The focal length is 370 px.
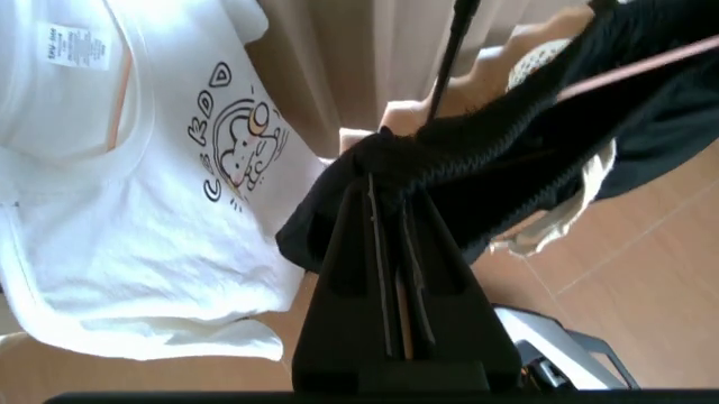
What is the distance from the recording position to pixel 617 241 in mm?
1209

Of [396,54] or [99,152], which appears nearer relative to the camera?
[99,152]

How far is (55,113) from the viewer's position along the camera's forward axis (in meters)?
0.232

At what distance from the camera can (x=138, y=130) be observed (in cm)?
30.8

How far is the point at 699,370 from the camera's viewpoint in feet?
3.657

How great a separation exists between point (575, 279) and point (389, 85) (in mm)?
888

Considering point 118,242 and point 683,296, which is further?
point 683,296

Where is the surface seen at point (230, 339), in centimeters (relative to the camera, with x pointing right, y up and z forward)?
(-13.9, -15.2, 40.1)

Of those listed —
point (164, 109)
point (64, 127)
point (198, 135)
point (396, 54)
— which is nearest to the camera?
point (64, 127)

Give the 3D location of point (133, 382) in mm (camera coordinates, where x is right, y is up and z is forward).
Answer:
(-713, -576, 1149)

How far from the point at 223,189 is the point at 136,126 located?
6.75 inches

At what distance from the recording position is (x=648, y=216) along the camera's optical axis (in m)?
1.219

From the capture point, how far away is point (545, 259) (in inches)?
47.47

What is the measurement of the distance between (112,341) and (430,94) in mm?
1226

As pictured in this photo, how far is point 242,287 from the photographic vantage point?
1.559ft

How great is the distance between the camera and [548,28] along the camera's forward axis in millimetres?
1411

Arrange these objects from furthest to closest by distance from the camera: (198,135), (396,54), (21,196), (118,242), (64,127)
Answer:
(396,54) → (198,135) → (118,242) → (64,127) → (21,196)

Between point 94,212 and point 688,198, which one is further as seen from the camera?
point 688,198

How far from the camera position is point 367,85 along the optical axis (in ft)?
3.240

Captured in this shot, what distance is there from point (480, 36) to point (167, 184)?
1.085 meters

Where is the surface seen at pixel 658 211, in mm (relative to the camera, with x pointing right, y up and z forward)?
(1018, -33, 1219)

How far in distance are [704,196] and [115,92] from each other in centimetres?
164.4

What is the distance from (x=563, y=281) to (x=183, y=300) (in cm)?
120.5
